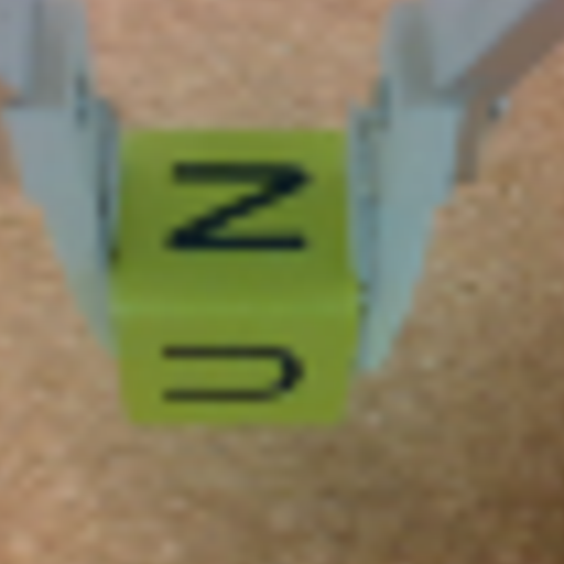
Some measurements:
Question: So how far away from us is the point at (135,244) in this picture?
Answer: The point at (135,244) sits about 17.0 centimetres away.

Question: Which of these two is further from the camera: the point at (211,27), the point at (178,189)?
Answer: I'd go with the point at (211,27).

Question: What depth does the camera see the point at (471,211) at?
Answer: 34.1 centimetres from the camera.

